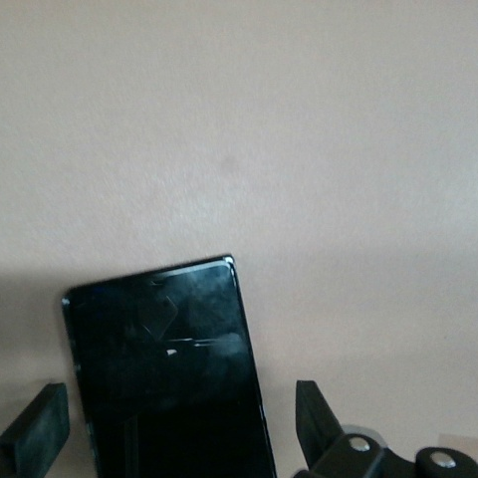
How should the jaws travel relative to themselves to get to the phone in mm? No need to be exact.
left: 10 millimetres, up: 22 millimetres, forward: 1 millimetre
